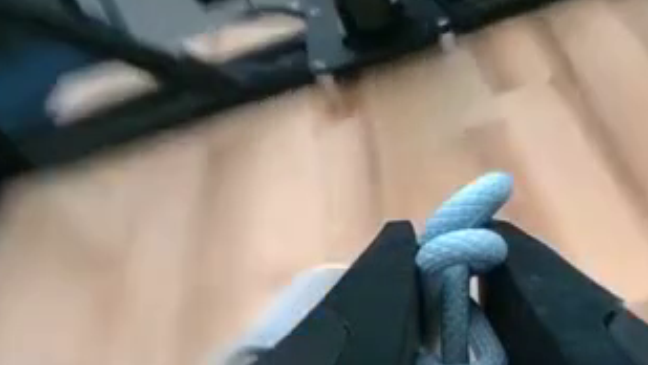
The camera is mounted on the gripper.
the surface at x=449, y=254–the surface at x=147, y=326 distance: 37.0 cm
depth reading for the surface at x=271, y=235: 45.9 cm
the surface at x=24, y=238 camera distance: 56.6 cm
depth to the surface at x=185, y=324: 42.5 cm
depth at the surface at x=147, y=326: 43.5 cm
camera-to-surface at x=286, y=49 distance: 62.4 cm
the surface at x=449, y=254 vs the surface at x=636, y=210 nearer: The surface at x=449, y=254
